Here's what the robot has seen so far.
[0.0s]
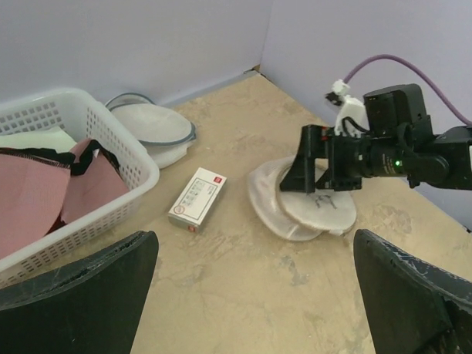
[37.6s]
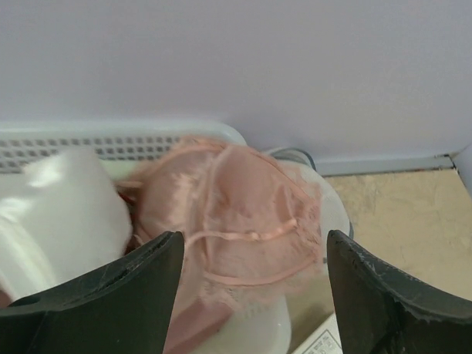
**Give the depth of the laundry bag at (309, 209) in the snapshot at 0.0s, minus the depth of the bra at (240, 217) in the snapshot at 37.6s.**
0.243 m

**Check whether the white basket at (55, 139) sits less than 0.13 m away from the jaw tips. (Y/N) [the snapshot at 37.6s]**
N

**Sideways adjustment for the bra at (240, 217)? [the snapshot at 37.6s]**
left: 0.021 m

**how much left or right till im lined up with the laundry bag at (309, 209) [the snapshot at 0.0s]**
right: 0.072 m

